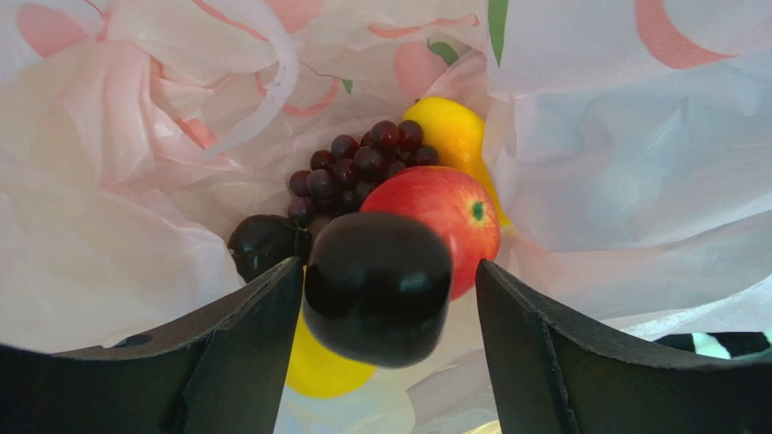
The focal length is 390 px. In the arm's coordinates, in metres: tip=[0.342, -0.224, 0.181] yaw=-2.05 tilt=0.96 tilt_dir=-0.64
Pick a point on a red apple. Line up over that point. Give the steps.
Red apple: pixel (453, 217)
Going straight down, the gripper lands at: (389, 270)
Gap right in the image ≈ 0.044 m
Gap up in the image ≈ 0.024 m
Image right, in the arm's axes = (cos(yaw), sin(yaw)) = (cos(-2.05), sin(-2.05)) = (-0.461, -0.887)
Image up, in the arm's axes = (-sin(yaw), cos(yaw)) = (0.887, -0.461)
Move = gap right × image right + gap up × image up = 0.044 × (-0.461, -0.887) + 0.024 × (0.887, -0.461) = (0.001, -0.050) m
New position = tip + move = (0.342, -0.224) + (0.001, -0.050) = (0.343, -0.274) m
Distance to move = √(0.001² + (-0.050)²) = 0.050 m
Lined up before moving (within 0.02 m)? 0.050 ≥ 0.02, so no
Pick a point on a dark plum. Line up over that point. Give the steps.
Dark plum: pixel (376, 290)
Going straight down, the gripper lands at: (389, 270)
Gap right in the image ≈ -0.008 m
Gap up in the image ≈ -0.006 m
Image right, in the arm's axes = (cos(yaw), sin(yaw)) = (cos(-2.05), sin(-2.05)) = (-0.461, -0.887)
Image up, in the arm's axes = (-sin(yaw), cos(yaw)) = (0.887, -0.461)
Move = gap right × image right + gap up × image up = -0.008 × (-0.461, -0.887) + (-0.006) × (0.887, -0.461) = (-0.002, 0.010) m
New position = tip + move = (0.342, -0.224) + (-0.002, 0.010) = (0.340, -0.214) m
Distance to move = √((-0.002)² + 0.010²) = 0.010 m
Lined up before moving (within 0.02 m)? 0.010 < 0.02, so yes
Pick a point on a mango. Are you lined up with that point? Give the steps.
Mango: pixel (453, 135)
Going straight down, the gripper lands at: (389, 270)
Gap right in the image ≈ 0.070 m
Gap up in the image ≈ 0.088 m
Image right, in the arm's axes = (cos(yaw), sin(yaw)) = (cos(-2.05), sin(-2.05)) = (-0.461, -0.887)
Image up, in the arm's axes = (-sin(yaw), cos(yaw)) = (0.887, -0.461)
Move = gap right × image right + gap up × image up = 0.070 × (-0.461, -0.887) + 0.088 × (0.887, -0.461) = (0.046, -0.103) m
New position = tip + move = (0.342, -0.224) + (0.046, -0.103) = (0.388, -0.327) m
Distance to move = √(0.046² + (-0.103)²) = 0.113 m
Lined up (within 0.02 m)? 0.113 ≥ 0.02, so no
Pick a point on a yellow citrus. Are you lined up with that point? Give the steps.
Yellow citrus: pixel (326, 366)
Going straight down, the gripper lands at: (389, 270)
Gap right in the image ≈ -0.019 m
Gap up in the image ≈ -0.057 m
Image right, in the arm's axes = (cos(yaw), sin(yaw)) = (cos(-2.05), sin(-2.05)) = (-0.461, -0.887)
Image up, in the arm's axes = (-sin(yaw), cos(yaw)) = (0.887, -0.461)
Move = gap right × image right + gap up × image up = -0.019 × (-0.461, -0.887) + (-0.057) × (0.887, -0.461) = (-0.042, 0.043) m
New position = tip + move = (0.342, -0.224) + (-0.042, 0.043) = (0.300, -0.181) m
Distance to move = √((-0.042)² + 0.043²) = 0.060 m
Lined up (within 0.02 m)? 0.060 ≥ 0.02, so no
